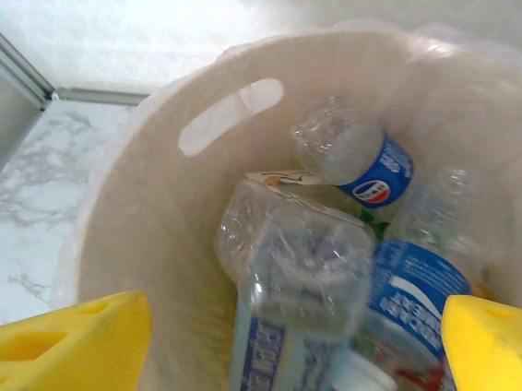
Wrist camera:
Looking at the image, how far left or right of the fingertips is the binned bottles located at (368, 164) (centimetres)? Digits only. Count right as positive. +5.0
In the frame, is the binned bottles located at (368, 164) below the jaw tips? no
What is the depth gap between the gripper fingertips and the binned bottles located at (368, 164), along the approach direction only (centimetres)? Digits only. 16.7
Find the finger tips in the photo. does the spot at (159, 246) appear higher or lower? higher
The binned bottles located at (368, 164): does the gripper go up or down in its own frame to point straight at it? down
